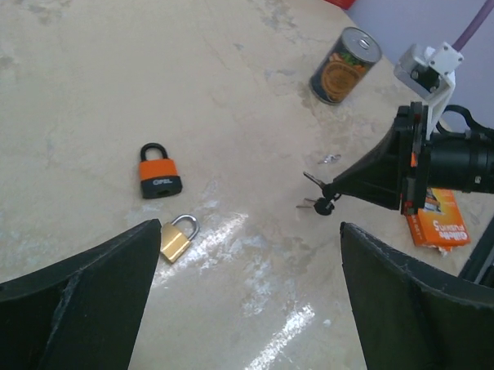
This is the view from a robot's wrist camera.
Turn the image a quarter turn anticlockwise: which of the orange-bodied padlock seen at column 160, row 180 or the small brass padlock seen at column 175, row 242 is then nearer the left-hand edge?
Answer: The orange-bodied padlock.
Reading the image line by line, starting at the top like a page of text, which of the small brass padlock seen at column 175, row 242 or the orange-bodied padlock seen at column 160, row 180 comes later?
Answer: The small brass padlock.
